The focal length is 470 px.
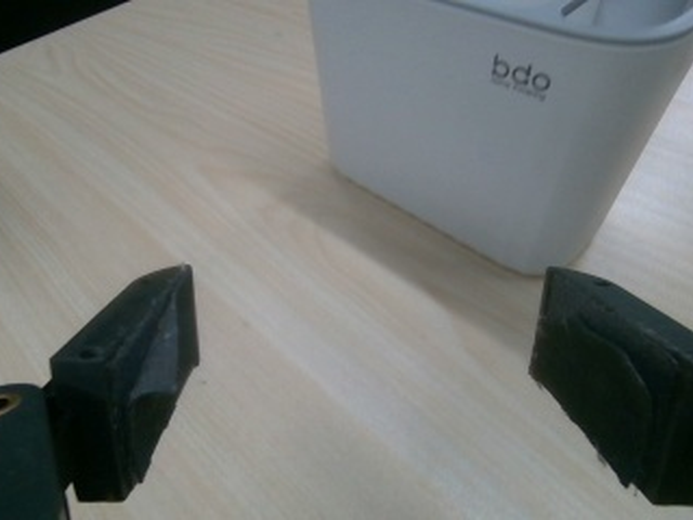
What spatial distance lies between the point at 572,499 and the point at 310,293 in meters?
0.128

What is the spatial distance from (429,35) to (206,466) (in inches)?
6.98

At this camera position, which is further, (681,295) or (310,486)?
(681,295)

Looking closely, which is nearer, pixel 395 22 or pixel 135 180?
pixel 395 22

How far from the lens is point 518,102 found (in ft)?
0.528

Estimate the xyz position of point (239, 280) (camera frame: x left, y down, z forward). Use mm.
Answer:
(53, 10, 228)

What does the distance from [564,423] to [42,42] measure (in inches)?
19.79

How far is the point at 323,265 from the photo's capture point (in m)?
0.232

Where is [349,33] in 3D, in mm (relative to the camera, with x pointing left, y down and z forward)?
(-1, -94, 196)

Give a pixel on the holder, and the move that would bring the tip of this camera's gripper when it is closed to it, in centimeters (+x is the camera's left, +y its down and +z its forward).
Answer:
[501,120], offset (-5.2, -5.6, 5.7)

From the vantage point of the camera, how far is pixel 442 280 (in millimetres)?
223

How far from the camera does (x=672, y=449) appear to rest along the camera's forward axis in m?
0.069

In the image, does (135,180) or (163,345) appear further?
(135,180)

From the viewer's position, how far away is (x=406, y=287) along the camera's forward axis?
0.222m

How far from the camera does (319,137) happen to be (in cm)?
29.7

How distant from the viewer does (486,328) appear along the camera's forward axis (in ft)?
0.676

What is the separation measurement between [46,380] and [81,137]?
0.186 m

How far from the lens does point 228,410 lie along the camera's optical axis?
18.7cm
